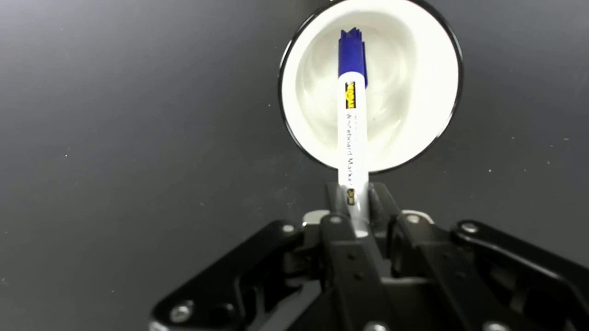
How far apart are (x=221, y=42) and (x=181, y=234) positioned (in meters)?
0.18

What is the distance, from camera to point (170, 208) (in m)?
0.31

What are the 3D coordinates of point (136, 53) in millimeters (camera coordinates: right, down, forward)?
(-122, -87, 257)

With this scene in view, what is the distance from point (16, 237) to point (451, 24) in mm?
422

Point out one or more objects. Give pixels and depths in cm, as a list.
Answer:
- marker (352, 129): 17.7 cm

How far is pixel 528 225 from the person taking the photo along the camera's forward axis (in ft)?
0.99

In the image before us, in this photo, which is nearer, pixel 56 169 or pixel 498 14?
pixel 498 14

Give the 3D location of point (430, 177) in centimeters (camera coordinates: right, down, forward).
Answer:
(11.4, 0.9, 28.7)

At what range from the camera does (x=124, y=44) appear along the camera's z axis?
0.838ft

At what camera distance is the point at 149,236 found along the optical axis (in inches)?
12.49

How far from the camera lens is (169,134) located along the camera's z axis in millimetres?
281

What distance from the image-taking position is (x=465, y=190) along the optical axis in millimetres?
291

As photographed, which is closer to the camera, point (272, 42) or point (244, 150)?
point (272, 42)

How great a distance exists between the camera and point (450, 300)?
81 mm

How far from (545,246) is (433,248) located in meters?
0.28

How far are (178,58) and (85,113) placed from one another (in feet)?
0.30

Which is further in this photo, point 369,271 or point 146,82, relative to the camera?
point 146,82

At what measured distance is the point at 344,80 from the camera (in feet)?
0.61
